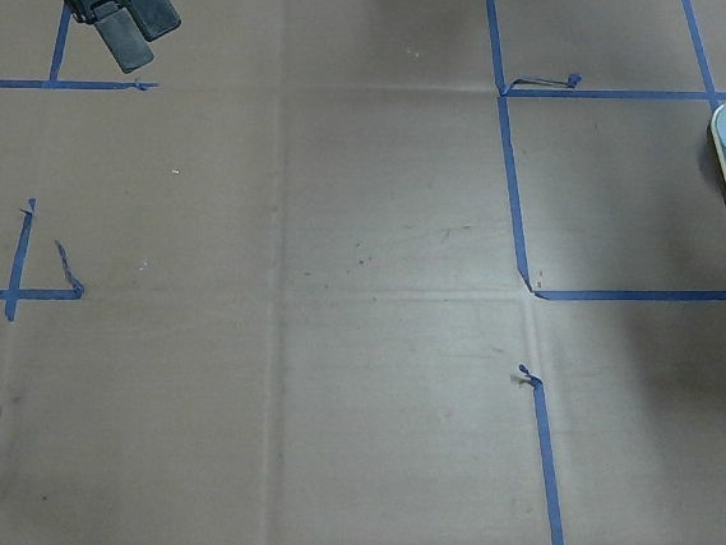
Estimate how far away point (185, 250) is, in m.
0.87
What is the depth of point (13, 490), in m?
0.75
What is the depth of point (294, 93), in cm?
97.0
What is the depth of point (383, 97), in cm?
97.4
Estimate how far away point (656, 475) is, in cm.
78.7
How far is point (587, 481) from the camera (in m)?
0.78
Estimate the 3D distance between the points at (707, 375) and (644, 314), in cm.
7.8
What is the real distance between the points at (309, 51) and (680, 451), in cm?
55.0
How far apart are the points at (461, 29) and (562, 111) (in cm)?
15.2
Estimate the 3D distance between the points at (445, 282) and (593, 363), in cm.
15.6
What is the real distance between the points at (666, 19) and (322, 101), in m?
0.42
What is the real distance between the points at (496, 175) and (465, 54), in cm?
15.6
